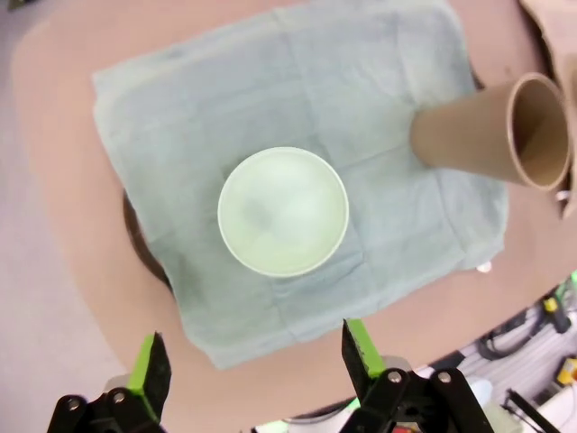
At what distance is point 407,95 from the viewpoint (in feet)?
1.05

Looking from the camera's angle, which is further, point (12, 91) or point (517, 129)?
point (12, 91)

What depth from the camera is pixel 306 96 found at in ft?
1.02

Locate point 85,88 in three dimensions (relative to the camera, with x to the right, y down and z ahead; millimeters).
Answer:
(-212, -145, 290)

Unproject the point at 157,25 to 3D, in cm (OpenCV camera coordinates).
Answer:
(-13.1, -20.8, 28.5)

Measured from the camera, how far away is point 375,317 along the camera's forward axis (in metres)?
0.38

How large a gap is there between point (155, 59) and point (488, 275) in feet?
1.60

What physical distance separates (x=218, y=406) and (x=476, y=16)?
0.62 metres

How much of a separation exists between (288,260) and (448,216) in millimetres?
197

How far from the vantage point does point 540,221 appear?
37.8 cm

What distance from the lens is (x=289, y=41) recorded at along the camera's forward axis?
289 mm

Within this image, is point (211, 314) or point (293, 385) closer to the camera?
point (211, 314)

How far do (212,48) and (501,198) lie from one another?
1.205 feet

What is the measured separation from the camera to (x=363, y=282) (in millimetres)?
347

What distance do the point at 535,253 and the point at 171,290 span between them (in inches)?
19.74

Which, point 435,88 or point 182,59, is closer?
point 182,59

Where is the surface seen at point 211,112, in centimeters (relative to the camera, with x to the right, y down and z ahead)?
(-6.8, -10.8, 30.2)

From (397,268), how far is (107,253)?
32.4 cm

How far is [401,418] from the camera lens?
8.6 cm

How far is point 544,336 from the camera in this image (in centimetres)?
61.1

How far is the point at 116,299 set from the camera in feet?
1.12
